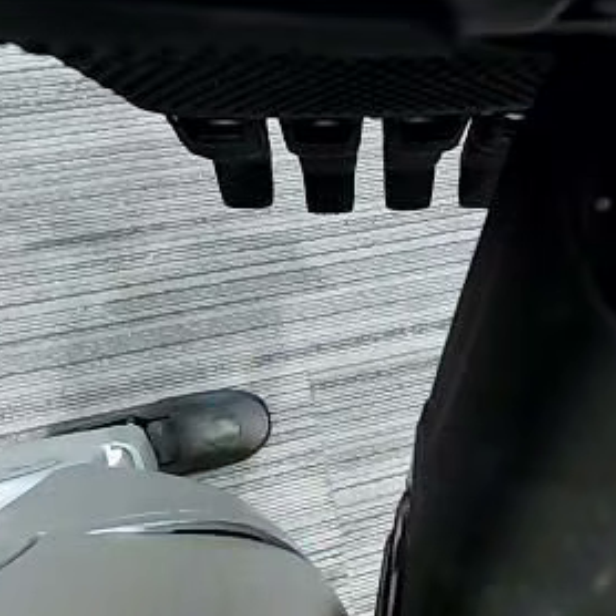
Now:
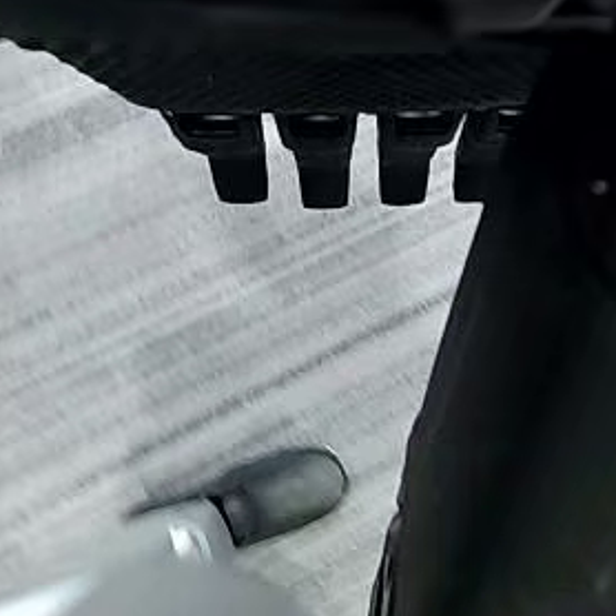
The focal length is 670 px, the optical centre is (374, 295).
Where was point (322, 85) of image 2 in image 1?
on the gripper
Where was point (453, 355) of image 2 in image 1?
on the gripper
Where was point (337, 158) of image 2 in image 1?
on the gripper
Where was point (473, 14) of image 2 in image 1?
on the gripper
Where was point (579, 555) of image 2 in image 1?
on the gripper
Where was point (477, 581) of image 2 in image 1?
on the gripper
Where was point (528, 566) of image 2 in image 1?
on the gripper
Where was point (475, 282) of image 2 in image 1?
on the gripper
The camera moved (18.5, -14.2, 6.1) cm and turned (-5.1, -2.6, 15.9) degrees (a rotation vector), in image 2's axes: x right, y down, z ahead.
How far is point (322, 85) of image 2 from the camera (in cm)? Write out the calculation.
Match in image 1: it moves with the camera, so can't triangulate
Estimated depth ≈ 8.1 cm
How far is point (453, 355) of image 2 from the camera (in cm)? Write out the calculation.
Match in image 1: it moves with the camera, so can't triangulate
Estimated depth ≈ 7.0 cm
